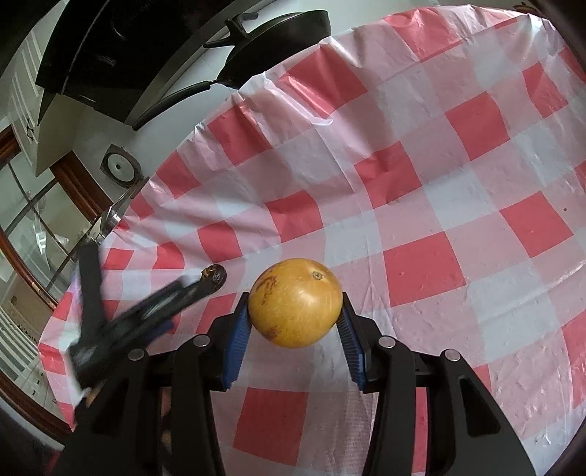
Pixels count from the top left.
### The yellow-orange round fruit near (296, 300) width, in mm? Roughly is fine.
43 mm

